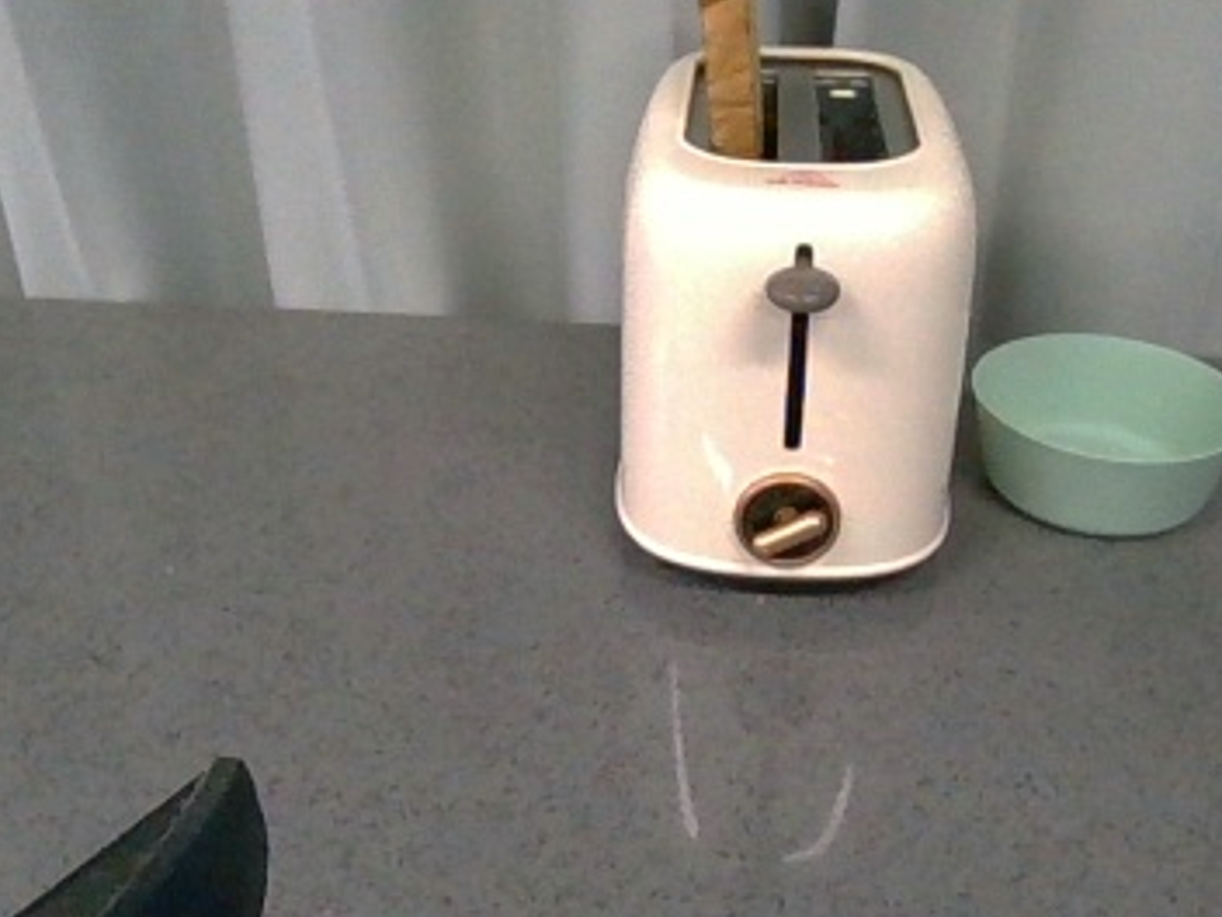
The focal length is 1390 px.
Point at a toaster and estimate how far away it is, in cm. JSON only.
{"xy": [800, 279], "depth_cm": 46.1}
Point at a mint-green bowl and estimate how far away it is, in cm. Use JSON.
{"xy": [1084, 404], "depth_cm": 66.5}
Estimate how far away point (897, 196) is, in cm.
47.6
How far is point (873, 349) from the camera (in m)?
0.485
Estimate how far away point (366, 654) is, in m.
0.519
